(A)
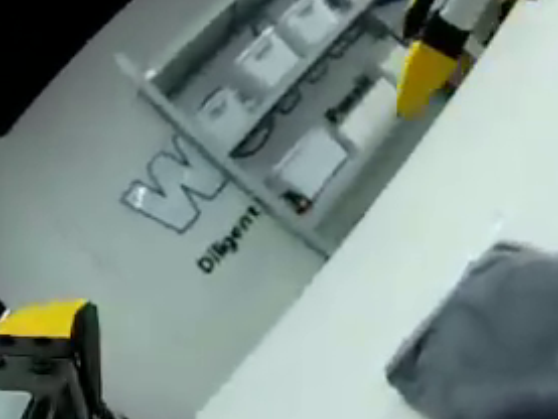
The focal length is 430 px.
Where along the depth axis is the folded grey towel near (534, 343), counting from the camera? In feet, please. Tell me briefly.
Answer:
Roughly 0.9 ft from the viewpoint.
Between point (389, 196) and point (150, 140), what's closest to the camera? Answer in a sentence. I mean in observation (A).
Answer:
That would be point (389, 196).
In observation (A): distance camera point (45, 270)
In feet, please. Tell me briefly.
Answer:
Estimated at 8.3 ft.
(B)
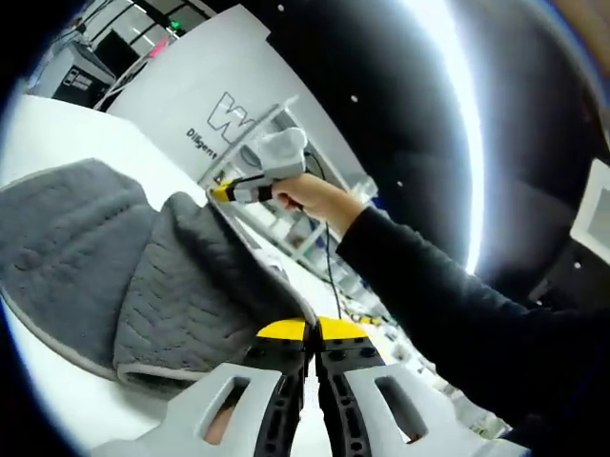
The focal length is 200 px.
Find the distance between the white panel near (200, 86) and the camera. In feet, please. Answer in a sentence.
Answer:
It's roughly 5.8 ft from the lens.
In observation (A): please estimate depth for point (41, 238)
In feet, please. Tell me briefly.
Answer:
Estimated at 8.4 ft.
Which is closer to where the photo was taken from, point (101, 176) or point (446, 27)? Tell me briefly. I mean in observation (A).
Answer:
point (446, 27)
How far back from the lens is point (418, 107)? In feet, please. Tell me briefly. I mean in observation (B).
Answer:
Maybe 5.9 ft.
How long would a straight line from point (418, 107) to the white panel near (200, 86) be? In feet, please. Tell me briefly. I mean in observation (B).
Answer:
Roughly 8.6 ft in a straight line.
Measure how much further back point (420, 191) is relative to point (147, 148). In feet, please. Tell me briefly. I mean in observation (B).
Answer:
Roughly 8.0 ft farther from the camera.
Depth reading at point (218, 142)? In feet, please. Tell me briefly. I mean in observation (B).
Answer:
Somewhere near 7.3 ft.
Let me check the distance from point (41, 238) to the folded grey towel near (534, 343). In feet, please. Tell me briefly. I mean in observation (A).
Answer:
Looks like 9.4 ft.
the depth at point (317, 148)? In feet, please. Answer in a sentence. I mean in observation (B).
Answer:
It's roughly 7.4 ft from the lens.
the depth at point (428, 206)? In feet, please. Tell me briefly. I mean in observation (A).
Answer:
Estimated at 2.5 ft.
